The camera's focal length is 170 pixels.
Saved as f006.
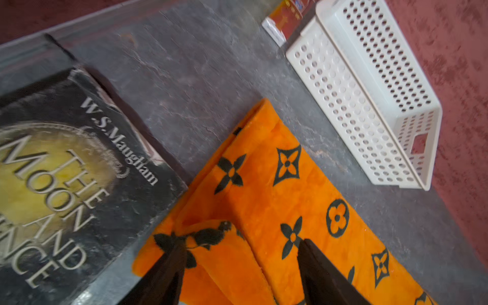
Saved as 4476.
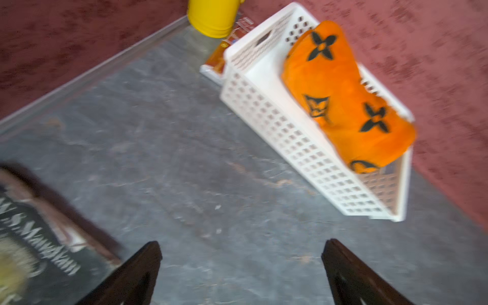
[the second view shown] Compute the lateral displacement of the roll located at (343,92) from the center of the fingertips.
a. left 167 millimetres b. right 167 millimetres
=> b.
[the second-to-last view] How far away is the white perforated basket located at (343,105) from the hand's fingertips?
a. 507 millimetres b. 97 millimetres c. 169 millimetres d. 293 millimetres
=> d.
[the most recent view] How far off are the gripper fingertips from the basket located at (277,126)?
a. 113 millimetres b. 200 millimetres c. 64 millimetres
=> b.
